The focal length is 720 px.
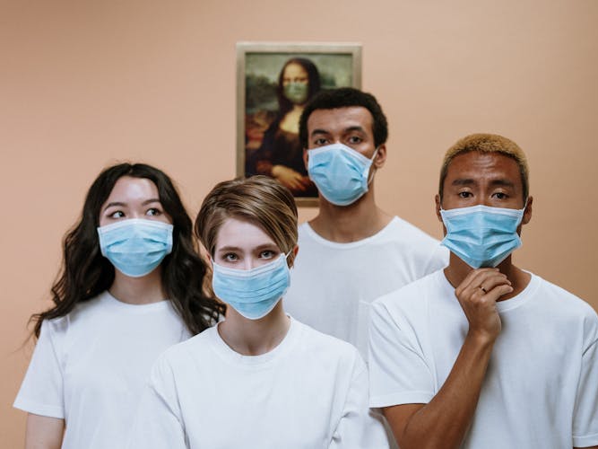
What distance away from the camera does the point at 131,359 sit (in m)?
2.35

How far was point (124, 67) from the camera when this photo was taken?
371 centimetres

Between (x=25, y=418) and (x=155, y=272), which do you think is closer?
(x=155, y=272)

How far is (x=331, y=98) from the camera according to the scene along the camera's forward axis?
2676 mm

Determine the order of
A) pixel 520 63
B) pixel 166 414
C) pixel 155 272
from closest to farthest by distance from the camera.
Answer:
1. pixel 166 414
2. pixel 155 272
3. pixel 520 63

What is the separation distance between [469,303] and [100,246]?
1.27m

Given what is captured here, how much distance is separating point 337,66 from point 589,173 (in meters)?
1.40

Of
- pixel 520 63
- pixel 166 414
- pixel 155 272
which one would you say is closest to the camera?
pixel 166 414

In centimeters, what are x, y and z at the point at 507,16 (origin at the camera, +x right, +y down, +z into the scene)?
(106, -106, 363)

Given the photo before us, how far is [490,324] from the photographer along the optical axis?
1.83 meters

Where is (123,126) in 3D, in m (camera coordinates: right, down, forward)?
(-0.91, -0.51, 3.72)

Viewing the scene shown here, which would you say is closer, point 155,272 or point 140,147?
point 155,272

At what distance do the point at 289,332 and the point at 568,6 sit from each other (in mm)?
2539

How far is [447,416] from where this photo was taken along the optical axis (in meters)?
1.78

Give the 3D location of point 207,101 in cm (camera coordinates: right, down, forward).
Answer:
(-47, -63, 370)

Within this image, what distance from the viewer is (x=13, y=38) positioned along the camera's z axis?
3.73 meters

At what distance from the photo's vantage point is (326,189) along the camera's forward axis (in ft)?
8.54

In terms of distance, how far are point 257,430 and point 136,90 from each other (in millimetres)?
2319

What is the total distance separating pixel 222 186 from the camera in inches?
82.8

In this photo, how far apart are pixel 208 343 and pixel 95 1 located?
93.7 inches

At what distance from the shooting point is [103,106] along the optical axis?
12.2ft

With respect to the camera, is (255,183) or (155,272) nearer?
(255,183)

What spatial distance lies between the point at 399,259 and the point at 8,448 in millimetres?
2401
